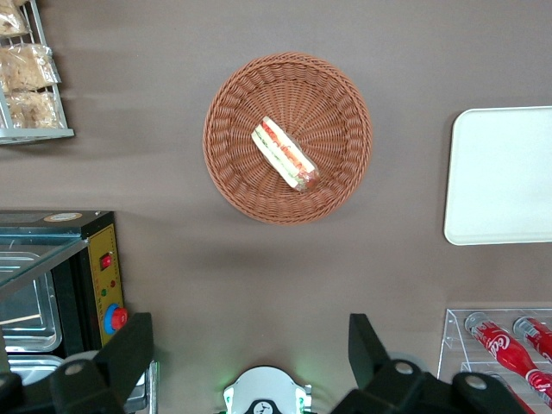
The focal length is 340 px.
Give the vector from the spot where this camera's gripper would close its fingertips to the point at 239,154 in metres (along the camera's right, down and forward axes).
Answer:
(-0.061, -0.159, 0.467)

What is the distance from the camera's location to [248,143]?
0.625 meters

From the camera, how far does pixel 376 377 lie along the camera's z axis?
101 mm

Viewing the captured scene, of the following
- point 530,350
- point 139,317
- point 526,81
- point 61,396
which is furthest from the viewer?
point 530,350

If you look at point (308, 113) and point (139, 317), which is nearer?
point (139, 317)

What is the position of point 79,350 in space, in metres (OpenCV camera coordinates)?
(-0.358, 0.251, 0.599)

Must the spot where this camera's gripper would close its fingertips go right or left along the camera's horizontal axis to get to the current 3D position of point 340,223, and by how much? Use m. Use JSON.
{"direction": "right", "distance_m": 0.137}

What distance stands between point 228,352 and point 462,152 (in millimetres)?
644

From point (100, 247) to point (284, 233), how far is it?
0.346m

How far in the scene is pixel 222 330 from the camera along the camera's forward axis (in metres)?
0.738

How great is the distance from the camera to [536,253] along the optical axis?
68.7 cm

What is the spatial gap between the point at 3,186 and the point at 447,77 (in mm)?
876

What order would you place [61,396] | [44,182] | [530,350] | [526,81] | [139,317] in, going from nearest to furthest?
1. [61,396]
2. [139,317]
3. [526,81]
4. [44,182]
5. [530,350]

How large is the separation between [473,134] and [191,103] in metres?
0.531

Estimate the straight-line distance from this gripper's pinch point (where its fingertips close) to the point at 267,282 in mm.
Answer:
554

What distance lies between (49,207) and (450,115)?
2.630 feet

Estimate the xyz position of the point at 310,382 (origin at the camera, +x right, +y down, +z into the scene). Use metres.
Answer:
(0.075, 0.396, 0.771)

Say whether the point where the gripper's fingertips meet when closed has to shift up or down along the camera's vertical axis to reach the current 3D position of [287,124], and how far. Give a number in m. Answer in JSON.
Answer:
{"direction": "up", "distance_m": 0.212}

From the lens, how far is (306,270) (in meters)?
0.700

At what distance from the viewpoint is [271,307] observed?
2.372ft

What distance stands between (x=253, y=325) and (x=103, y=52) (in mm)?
612

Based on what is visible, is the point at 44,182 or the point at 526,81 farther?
the point at 44,182

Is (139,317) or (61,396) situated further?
(139,317)

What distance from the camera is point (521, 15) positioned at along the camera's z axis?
57.8 centimetres

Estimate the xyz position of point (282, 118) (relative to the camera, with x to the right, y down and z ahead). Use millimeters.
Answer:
(7, -170, 612)

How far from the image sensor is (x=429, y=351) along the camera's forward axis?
2.455ft

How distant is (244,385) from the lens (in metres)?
0.718
